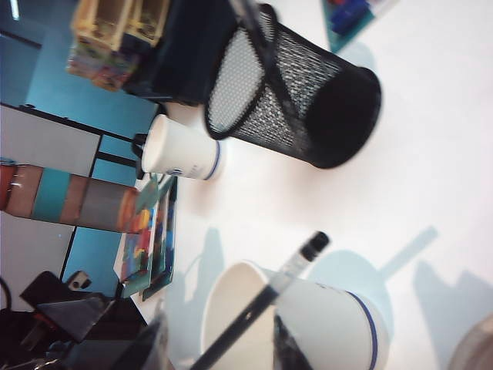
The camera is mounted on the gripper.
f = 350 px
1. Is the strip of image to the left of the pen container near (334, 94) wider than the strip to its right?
Yes
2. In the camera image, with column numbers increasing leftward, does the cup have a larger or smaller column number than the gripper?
Larger
